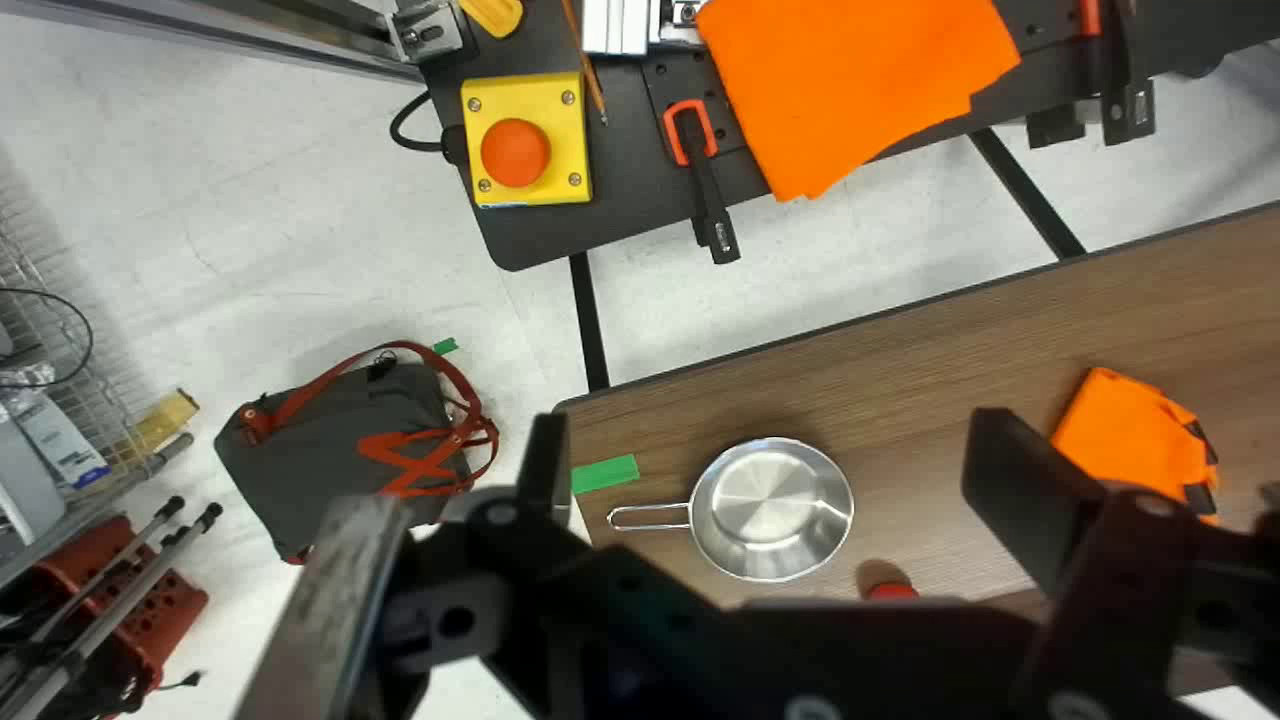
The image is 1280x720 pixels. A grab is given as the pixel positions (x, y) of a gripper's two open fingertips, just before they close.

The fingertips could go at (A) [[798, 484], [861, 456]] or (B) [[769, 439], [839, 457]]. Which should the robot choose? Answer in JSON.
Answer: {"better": "A", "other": "finger_hits_object"}

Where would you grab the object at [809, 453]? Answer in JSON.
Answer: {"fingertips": [[706, 569], [739, 524]]}

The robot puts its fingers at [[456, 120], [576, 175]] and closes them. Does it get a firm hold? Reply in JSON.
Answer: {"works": true}

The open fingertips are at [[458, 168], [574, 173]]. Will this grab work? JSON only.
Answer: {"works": true}

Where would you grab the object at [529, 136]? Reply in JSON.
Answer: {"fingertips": [[474, 119], [558, 177]]}

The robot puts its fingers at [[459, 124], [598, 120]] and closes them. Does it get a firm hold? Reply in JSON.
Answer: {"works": true}

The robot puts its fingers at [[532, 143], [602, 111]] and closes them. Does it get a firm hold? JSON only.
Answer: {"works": false, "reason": "blocked"}

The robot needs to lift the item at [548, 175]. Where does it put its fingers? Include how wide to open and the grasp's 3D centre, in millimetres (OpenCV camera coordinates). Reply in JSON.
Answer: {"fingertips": [[460, 142], [599, 135]], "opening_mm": 90, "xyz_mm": [-74, -145, 477]}

